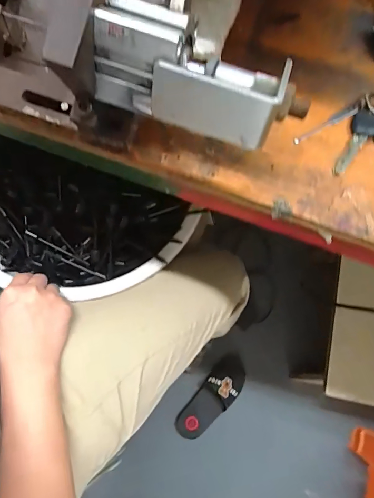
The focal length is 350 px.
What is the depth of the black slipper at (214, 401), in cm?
91.2
